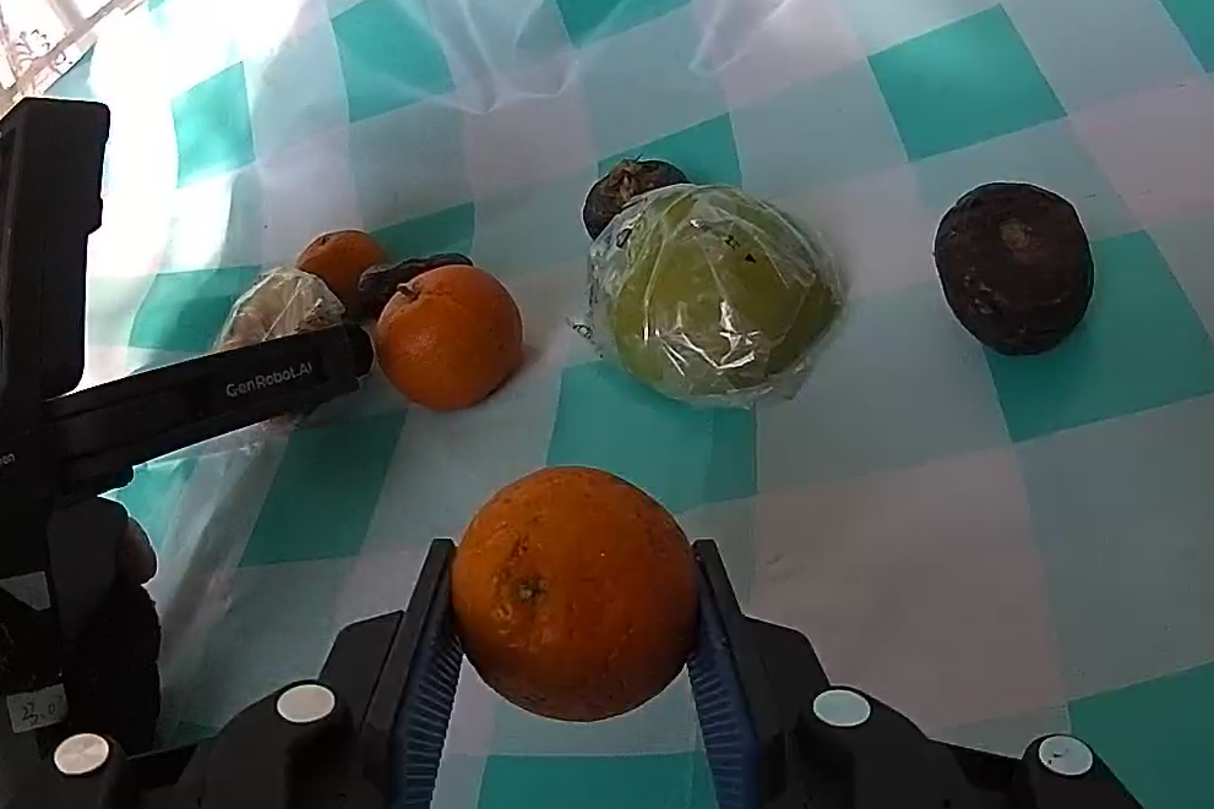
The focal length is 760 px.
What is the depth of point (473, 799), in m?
0.137
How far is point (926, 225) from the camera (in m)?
0.191
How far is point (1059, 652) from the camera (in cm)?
10.4
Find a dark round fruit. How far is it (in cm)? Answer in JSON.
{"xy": [1011, 249], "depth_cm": 14.2}
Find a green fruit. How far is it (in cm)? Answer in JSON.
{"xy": [712, 293], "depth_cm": 17.1}
